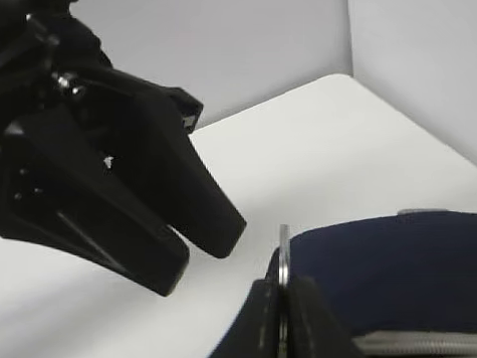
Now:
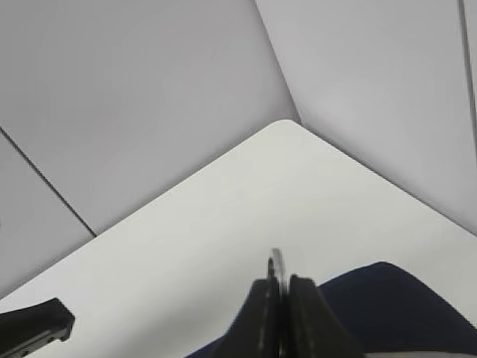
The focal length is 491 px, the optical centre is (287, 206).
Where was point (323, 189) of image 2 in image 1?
[388, 148]
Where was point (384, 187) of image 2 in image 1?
[452, 156]
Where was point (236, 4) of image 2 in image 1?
out of view
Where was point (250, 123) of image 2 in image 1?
[311, 70]
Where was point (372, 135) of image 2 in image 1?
[453, 103]
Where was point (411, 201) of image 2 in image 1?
out of view
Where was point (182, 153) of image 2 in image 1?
[241, 86]
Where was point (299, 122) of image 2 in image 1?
[355, 79]
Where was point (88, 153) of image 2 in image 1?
[156, 66]
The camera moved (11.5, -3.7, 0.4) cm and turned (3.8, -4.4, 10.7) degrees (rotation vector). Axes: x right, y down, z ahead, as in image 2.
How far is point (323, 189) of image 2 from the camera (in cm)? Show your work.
In image 1: (388, 148)
Lens distortion: small
With the camera's turn undone = (388, 148) rotated by (-3.8, 4.4, -10.7) degrees = (417, 158)
Shift in x = 417 - 323 = 94 px
Pixels from centre = 417 - 287 = 130 px
Depth = (focal length · move right - pixels from centre · move ahead) / shift = (491 · 11.5 - 130 · 0.4) / 94 = (5646.5 - 52) / 94 = 5594.5 / 94 = 59.5 cm
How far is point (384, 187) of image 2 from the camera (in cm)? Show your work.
In image 1: (452, 156)
Lens distortion: small
With the camera's turn undone = (452, 156) rotated by (-3.8, 4.4, -10.7) degrees = (484, 154)
Shift in x = 484 - 384 = 100 px
Pixels from centre = 484 - 287 = 197 px
Depth = (focal length · move right - pixels from centre · move ahead) / shift = (491 · 11.5 - 197 · 0.4) / 100 = (5646.5 - 78.8) / 100 = 5567.7 / 100 = 55.7 cm
